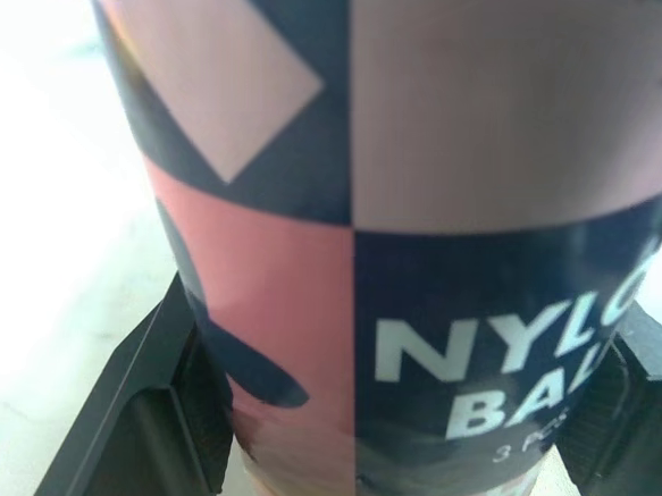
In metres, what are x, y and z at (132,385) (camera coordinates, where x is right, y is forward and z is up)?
(-0.026, 0.058, -0.018)

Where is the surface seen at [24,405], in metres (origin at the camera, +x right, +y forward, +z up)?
(-0.078, 0.115, -0.040)

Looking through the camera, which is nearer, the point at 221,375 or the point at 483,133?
the point at 483,133

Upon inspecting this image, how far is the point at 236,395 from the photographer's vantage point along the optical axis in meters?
0.059

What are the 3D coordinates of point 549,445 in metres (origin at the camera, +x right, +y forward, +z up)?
(0.031, 0.063, -0.028)

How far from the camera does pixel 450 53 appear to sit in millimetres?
33

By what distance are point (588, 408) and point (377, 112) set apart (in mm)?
53

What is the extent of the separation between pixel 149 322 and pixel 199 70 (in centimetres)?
4.1

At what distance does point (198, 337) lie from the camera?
6.4cm

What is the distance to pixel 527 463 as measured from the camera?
0.063 meters

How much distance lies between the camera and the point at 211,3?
3.6 cm

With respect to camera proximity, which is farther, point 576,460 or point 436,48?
point 576,460

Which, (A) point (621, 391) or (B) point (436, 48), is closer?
(B) point (436, 48)

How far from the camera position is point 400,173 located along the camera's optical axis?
3.9 centimetres

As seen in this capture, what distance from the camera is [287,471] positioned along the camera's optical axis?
0.205 ft

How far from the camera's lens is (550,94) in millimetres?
35

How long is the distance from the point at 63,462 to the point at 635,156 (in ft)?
0.231

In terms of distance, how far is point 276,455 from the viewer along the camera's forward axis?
61 mm

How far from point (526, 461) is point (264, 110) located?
0.058 m

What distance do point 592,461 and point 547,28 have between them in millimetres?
61
